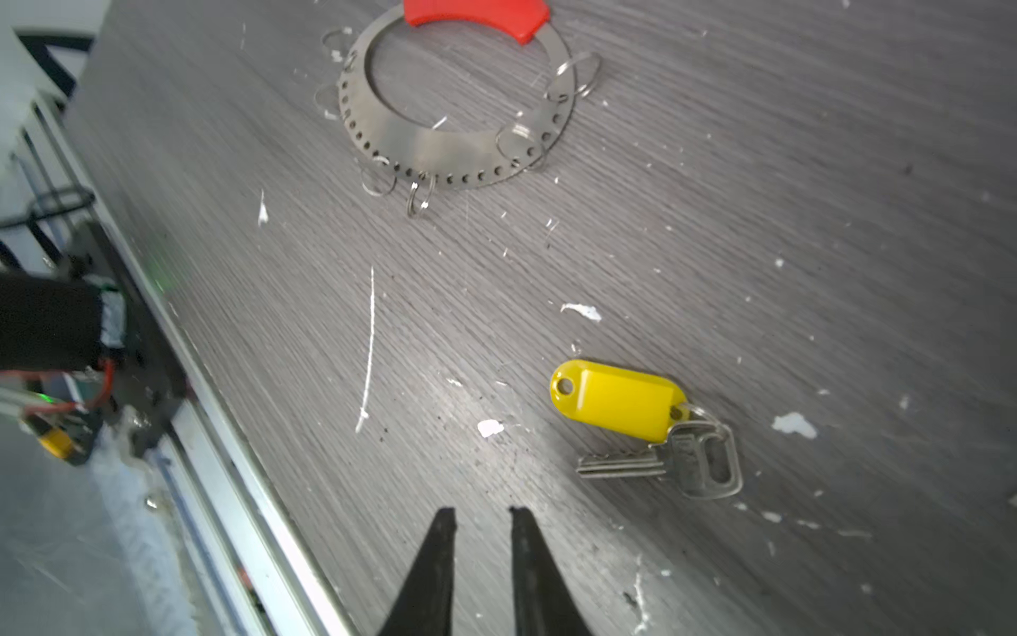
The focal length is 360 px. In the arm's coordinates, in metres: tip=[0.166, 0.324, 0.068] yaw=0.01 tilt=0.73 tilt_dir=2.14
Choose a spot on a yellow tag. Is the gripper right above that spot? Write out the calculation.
Yellow tag: at (623, 400)
Where the gripper would land: (539, 472)
Offset right in the image ≈ 0.033 m
Offset up in the image ≈ 0.028 m
Image right, in the arm's axes = (cos(yaw), sin(yaw)) = (cos(0.01), sin(0.01)) = (1.000, 0.010)
Image up, in the arm's axes = (-sin(yaw), cos(yaw)) = (-0.010, 1.000)
Move = offset right · image right + offset up · image up = 0.033 · (1.000, 0.010) + 0.028 · (-0.010, 1.000) = (0.033, 0.028) m
New position = tip + move = (0.166, 0.324) + (0.033, 0.028) = (0.199, 0.352) m
Length of the move = √(0.033² + 0.028²) = 0.043 m
Lined up (within 0.02 m)? 0.043 ≥ 0.02, so no
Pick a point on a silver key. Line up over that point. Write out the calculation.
Silver key: at (679, 460)
Where the gripper would land: (539, 472)
Offset right in the image ≈ 0.050 m
Offset up in the image ≈ 0.008 m
Image right, in the arm's axes = (cos(yaw), sin(yaw)) = (cos(0.01), sin(0.01)) = (1.000, 0.010)
Image up, in the arm's axes = (-sin(yaw), cos(yaw)) = (-0.010, 1.000)
Move = offset right · image right + offset up · image up = 0.050 · (1.000, 0.010) + 0.008 · (-0.010, 1.000) = (0.050, 0.009) m
New position = tip + move = (0.166, 0.324) + (0.050, 0.009) = (0.216, 0.333) m
Length of the move = √(0.050² + 0.009²) = 0.051 m
Already lined up (within 0.02 m)? 0.051 ≥ 0.02, so no
